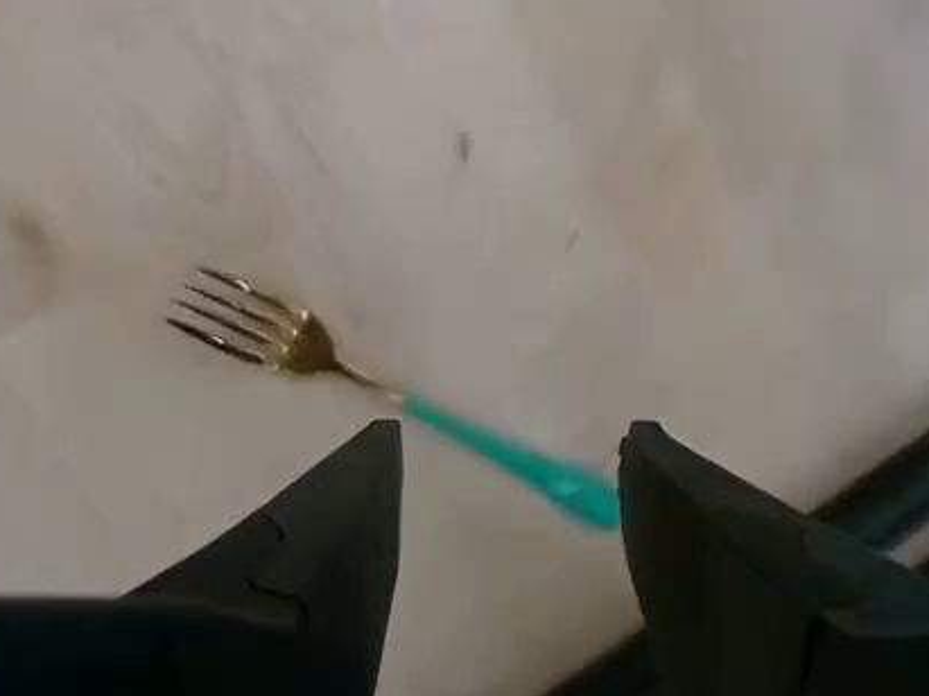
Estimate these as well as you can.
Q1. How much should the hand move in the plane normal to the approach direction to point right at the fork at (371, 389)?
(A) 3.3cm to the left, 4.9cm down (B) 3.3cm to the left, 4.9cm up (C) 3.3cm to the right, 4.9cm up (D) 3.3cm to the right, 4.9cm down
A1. A

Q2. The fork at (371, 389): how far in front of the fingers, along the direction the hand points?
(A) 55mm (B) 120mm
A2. B

